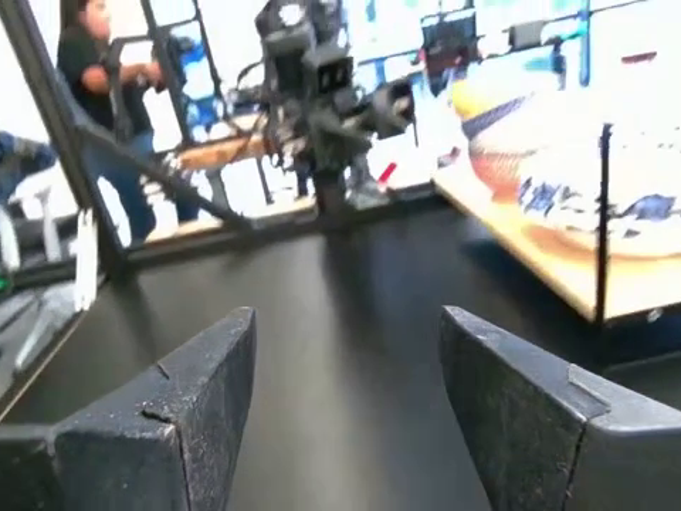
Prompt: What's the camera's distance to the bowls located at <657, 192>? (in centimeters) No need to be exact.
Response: 33 cm

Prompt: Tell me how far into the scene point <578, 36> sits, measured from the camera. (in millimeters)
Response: 3460 mm

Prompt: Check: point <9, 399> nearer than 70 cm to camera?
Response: Yes

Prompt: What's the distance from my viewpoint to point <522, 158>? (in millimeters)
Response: 514 mm

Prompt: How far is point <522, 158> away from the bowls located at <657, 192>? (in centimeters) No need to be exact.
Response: 19 cm

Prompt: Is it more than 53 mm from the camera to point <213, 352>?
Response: Yes

